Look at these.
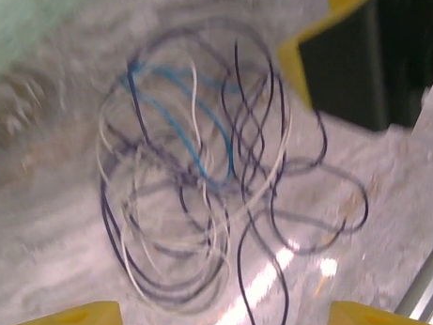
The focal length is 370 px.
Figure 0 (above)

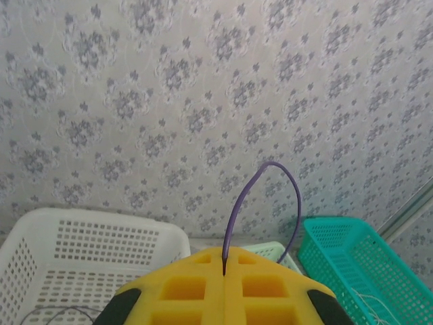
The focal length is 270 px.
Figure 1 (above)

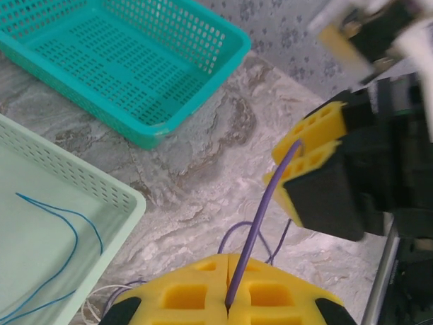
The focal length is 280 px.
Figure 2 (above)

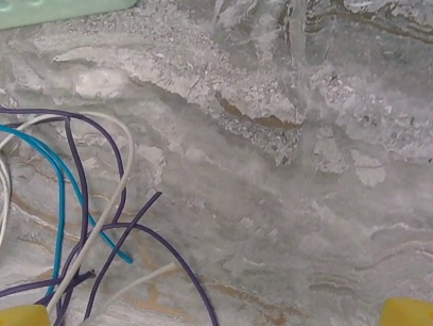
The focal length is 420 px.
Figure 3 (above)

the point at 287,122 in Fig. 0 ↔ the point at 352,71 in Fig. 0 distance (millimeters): 124
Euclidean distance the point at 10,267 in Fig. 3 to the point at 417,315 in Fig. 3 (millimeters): 160
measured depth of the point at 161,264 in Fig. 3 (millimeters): 170
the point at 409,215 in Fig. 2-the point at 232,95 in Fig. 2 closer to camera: point at 409,215 in Fig. 2
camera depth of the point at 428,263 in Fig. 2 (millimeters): 377
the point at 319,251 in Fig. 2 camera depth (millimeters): 409
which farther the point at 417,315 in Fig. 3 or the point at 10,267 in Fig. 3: point at 10,267 in Fig. 3
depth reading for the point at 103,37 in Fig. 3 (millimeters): 197
